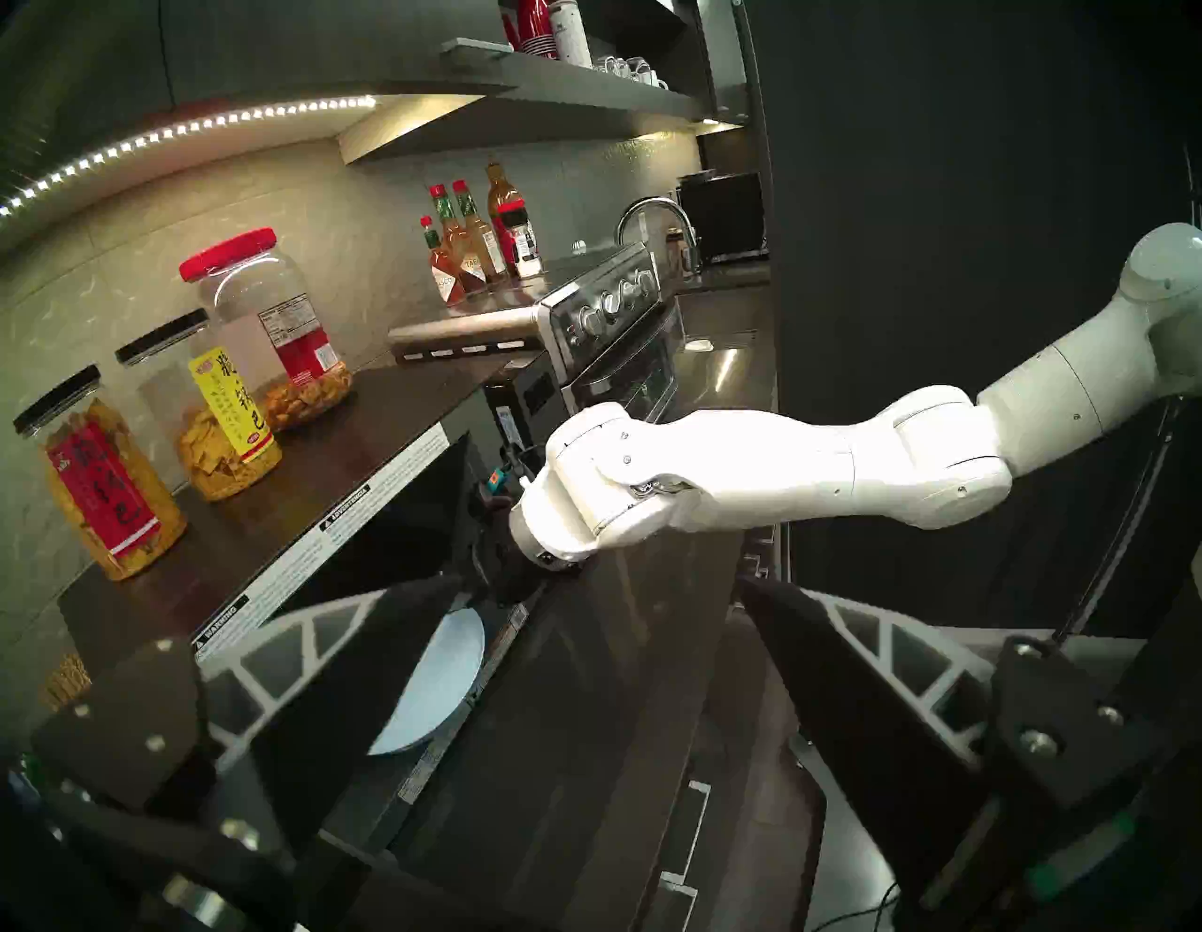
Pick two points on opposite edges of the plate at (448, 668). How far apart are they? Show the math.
Physical span ≈ 14.3 cm
Edge pixels: (402, 750), (478, 613)
Span in the image = √((478 - 402)² + (750 - 613)²) = 157 px
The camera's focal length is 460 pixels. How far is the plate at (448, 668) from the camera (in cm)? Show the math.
Depth = focal length × physical span / span in the image = 460 × 14.3 / 157 = 41.9 cm
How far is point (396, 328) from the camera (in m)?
0.698
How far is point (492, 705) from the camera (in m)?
0.499
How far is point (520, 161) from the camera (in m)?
1.119
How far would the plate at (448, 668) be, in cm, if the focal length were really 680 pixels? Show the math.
Depth = focal length × physical span / span in the image = 680 × 14.3 / 157 = 61.9 cm
